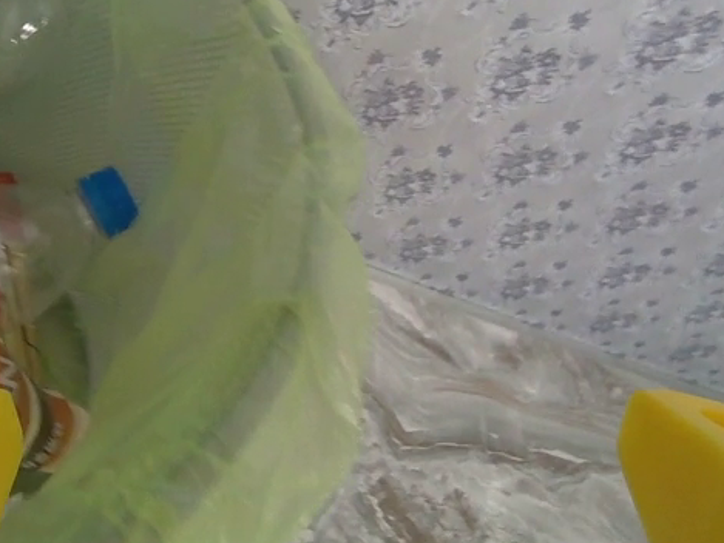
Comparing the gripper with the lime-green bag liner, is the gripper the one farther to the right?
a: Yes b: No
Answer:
a
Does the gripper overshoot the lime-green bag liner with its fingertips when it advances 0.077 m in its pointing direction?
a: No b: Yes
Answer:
a
